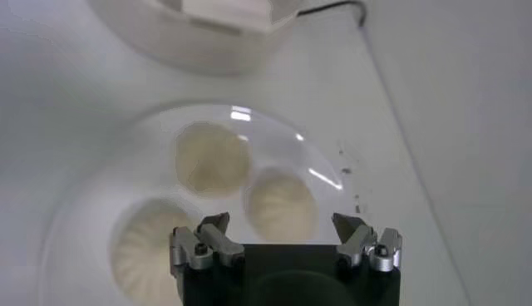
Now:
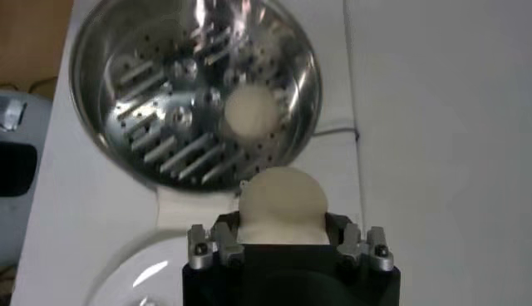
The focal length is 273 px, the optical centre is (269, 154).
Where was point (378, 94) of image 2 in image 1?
out of view
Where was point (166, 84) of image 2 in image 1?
out of view
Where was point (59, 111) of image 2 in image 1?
out of view
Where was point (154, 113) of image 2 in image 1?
out of view
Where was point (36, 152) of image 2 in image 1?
out of view
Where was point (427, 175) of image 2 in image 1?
out of view
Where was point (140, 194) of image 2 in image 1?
[127, 52]
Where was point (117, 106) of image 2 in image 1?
out of view
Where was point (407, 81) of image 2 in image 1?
out of view
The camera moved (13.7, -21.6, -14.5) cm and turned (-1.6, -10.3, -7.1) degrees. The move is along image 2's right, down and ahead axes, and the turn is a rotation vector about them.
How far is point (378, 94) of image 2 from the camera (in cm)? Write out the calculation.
Same point in image 1: out of view, so can't triangulate
Depth by eye: about 55.4 cm
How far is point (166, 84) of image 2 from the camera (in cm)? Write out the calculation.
Same point in image 1: out of view, so can't triangulate
Depth by eye: about 38.7 cm
